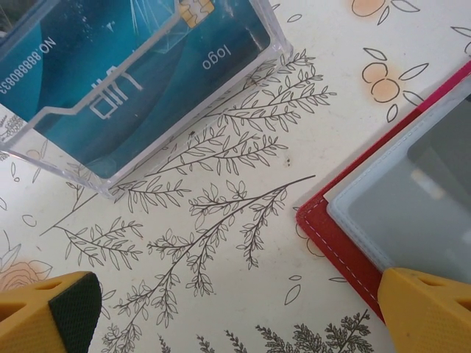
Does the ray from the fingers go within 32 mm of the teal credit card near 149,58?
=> nope
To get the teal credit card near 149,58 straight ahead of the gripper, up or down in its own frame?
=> up
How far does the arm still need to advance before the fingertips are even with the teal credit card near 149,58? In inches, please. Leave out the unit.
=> 1.6
